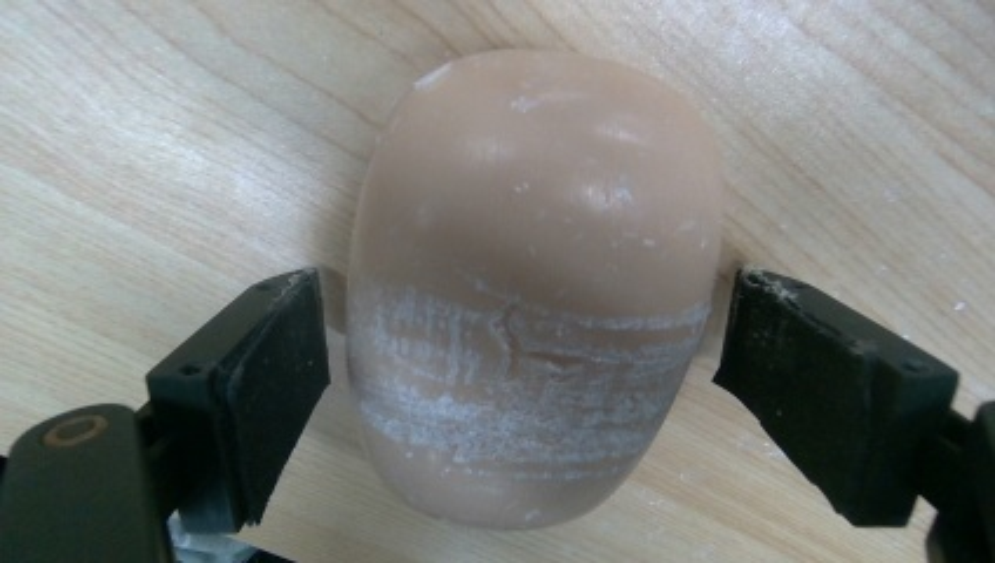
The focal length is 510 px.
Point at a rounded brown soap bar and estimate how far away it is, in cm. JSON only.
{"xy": [536, 233], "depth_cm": 6.9}
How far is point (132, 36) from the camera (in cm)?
8.0
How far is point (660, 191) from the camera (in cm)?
6.9
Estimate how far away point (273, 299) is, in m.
0.074
